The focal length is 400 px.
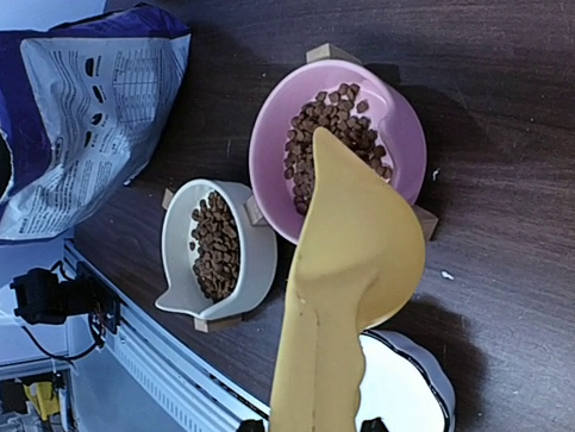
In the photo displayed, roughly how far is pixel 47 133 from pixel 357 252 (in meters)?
0.275

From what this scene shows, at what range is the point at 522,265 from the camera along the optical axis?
220 millimetres

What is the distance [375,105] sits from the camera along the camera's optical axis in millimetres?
260

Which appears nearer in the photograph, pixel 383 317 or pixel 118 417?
pixel 383 317

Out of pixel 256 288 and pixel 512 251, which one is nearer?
pixel 512 251

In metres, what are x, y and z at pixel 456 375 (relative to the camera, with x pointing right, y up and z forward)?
(0.116, -0.110, 0.247)

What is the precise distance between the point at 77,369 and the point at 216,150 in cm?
69.3

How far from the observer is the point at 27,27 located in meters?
0.636

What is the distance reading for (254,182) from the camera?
300 mm

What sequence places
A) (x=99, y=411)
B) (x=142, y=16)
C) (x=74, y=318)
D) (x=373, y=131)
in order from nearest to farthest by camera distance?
1. (x=373, y=131)
2. (x=142, y=16)
3. (x=99, y=411)
4. (x=74, y=318)

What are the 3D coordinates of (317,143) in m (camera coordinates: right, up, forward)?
(0.012, 0.030, 0.162)

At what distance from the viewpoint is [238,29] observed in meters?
0.398

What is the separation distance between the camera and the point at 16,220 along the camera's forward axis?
33.4cm

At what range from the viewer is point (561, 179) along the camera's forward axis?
202 millimetres

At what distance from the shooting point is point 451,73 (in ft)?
0.814

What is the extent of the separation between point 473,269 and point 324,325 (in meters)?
0.178

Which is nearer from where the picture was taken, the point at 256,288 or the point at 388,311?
the point at 388,311

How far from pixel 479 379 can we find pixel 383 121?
0.592 feet

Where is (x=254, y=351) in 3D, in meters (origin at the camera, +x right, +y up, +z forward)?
(-0.034, -0.134, 0.385)

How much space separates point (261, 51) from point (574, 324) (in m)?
0.351

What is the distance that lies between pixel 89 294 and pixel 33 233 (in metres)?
0.306

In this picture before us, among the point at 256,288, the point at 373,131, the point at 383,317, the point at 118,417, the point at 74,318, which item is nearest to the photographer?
the point at 383,317

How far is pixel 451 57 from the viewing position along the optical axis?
24.7 centimetres
